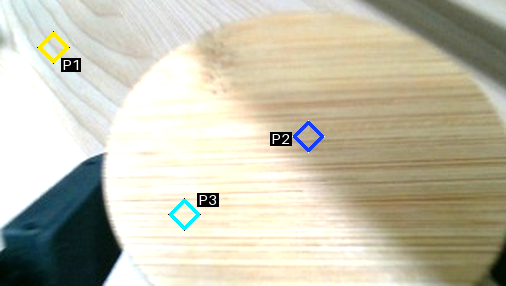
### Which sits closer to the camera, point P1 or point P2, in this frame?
Closer: point P2

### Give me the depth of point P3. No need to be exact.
That's 6cm.

